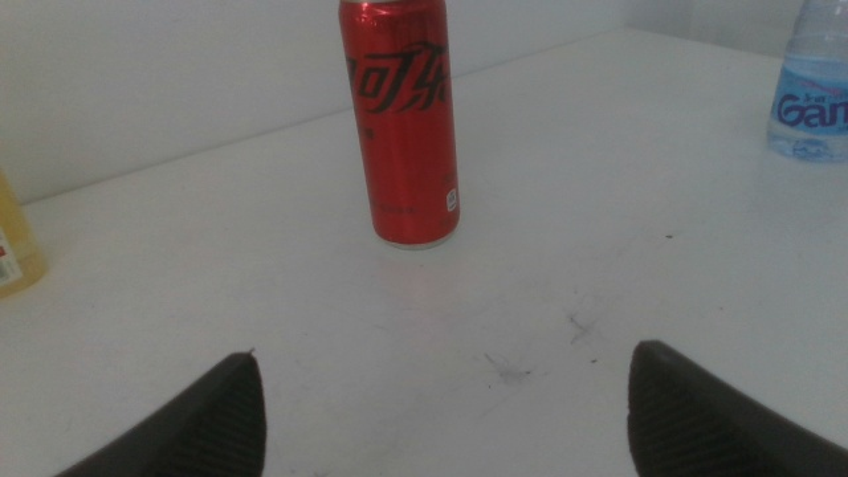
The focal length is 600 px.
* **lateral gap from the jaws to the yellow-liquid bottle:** Left by 250mm.
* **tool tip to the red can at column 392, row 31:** 211mm.
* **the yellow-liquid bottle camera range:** 369mm.
